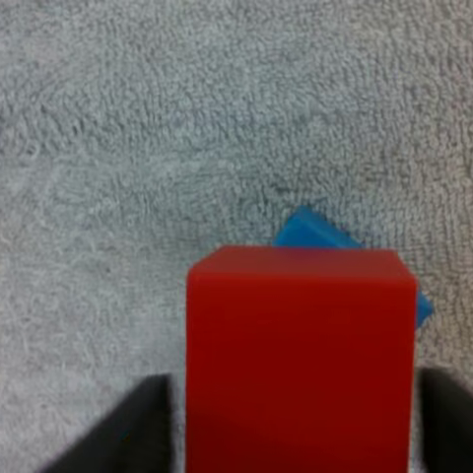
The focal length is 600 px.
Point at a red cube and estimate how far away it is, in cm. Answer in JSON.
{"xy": [301, 334], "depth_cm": 10.3}
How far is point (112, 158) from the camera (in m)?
0.18
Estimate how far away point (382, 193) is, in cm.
17.6
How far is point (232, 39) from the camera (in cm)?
17.2
